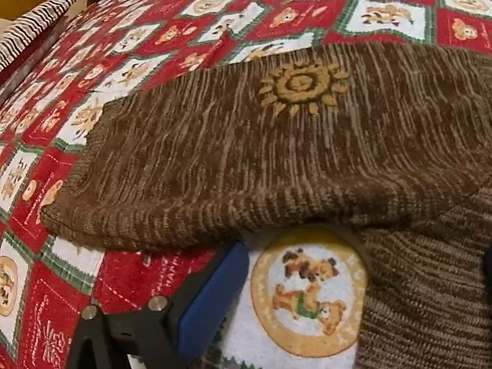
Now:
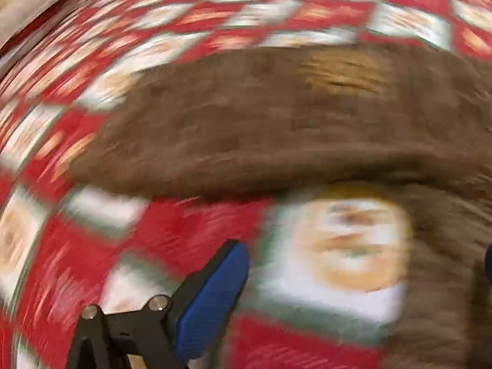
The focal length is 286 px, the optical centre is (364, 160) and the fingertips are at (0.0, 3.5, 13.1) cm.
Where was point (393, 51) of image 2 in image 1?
[363, 53]
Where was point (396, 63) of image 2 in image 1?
[365, 68]
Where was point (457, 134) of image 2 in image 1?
[437, 151]
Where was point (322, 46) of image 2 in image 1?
[281, 57]
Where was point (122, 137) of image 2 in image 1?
[90, 178]
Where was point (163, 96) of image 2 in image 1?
[129, 130]
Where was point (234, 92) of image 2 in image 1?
[194, 120]
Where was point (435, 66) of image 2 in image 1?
[412, 67]
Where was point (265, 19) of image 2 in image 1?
[234, 30]
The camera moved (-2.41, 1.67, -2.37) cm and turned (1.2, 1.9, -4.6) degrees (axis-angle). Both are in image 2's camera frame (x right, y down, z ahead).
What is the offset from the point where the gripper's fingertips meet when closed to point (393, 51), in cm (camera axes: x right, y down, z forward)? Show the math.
Match in image 1: (363, 53)
Lens distortion: small
Without the rotation = (363, 53) rotated by (-1.2, -1.9, 4.6) degrees = (362, 60)
Disparity in x = 362 - 393 = -31 px
Pixels from centre = 362 - 364 = -2 px
Depth = (focal length * move right - pixels from centre * move ahead) / disparity = (286 * (-2.41) - (-2) * (-2.37)) / (-31) = (-689.26 - 4.74) / (-31) = -694 / (-31) = 22.4 cm
Right of the camera: about 2.5 cm
Down from the camera: about -9.1 cm
Offset = (right, down, depth) - fingertips = (2.5, -9.1, 22.4) - (0.0, 3.5, 13.1) = (2.5, -12.6, 9.3) cm
If I closed now, would that point be between the fingertips? no
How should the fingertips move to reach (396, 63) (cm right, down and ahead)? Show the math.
Match in image 1: (365, 68)
Lens distortion: small
Without the rotation = (365, 68) rotated by (-1.2, -1.9, 4.6) degrees = (363, 75)
Disparity in x = 363 - 396 = -33 px
Pixels from centre = 363 - 364 = -1 px
Depth = (focal length * move right - pixels from centre * move ahead) / disparity = (286 * (-2.41) - (-1) * (-2.37)) / (-33) = (-689.26 - 2.37) / (-33) = -691.63 / (-33) = 21.0 cm
Right of the camera: about 2.5 cm
Down from the camera: about -7.4 cm
Offset = (right, down, depth) - fingertips = (2.5, -7.4, 21.0) - (0.0, 3.5, 13.1) = (2.5, -10.9, 7.9) cm
If I closed now, would that point be between the fingertips? no
